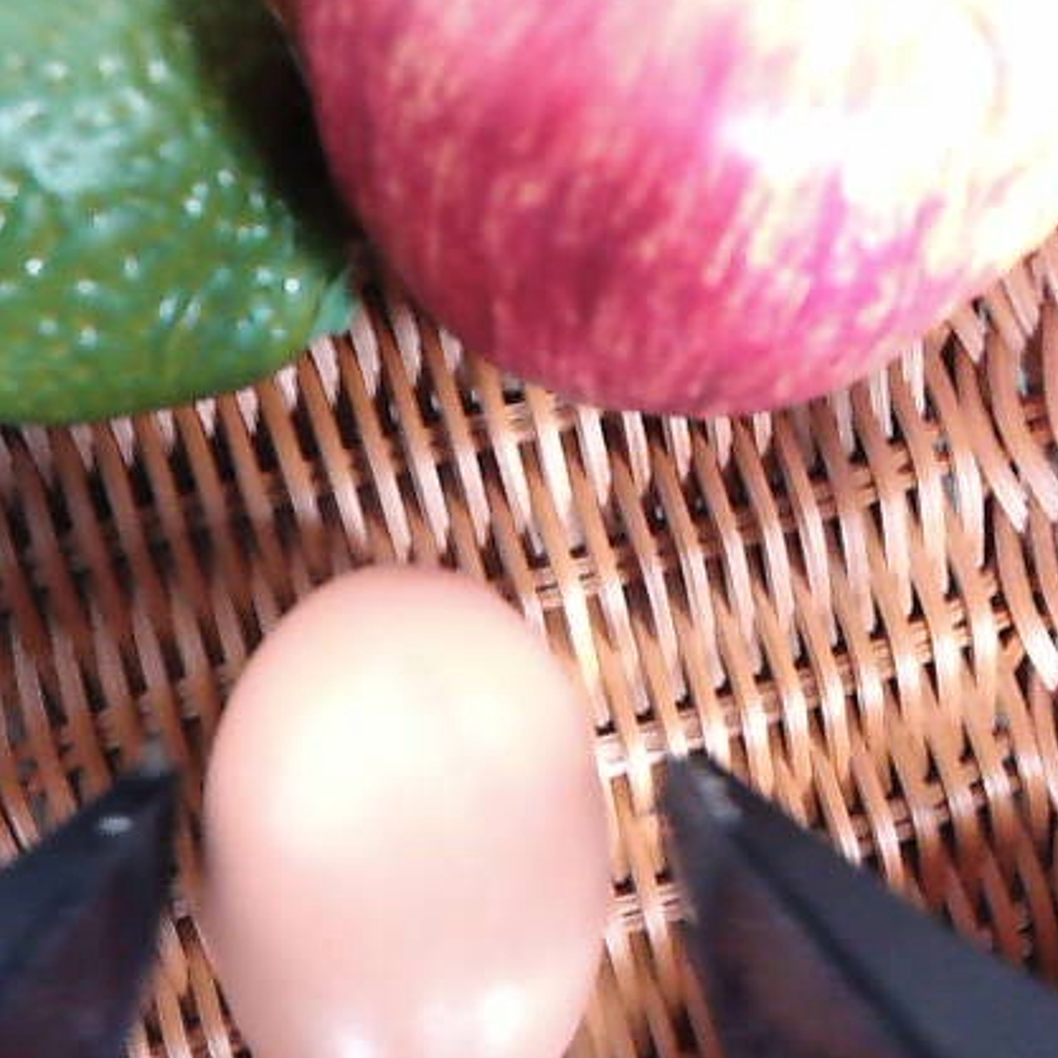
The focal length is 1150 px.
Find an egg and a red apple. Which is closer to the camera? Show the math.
Egg: at (407, 879), depth ≈ 10.8 cm
Red apple: at (688, 156), depth ≈ 7.3 cm
Depths: 7.3 < 10.8
Closer to the camera: red apple
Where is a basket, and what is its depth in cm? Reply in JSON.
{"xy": [914, 594], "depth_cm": 14.8}
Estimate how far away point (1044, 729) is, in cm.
14.8
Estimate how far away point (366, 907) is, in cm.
10.8
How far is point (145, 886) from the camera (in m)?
0.110
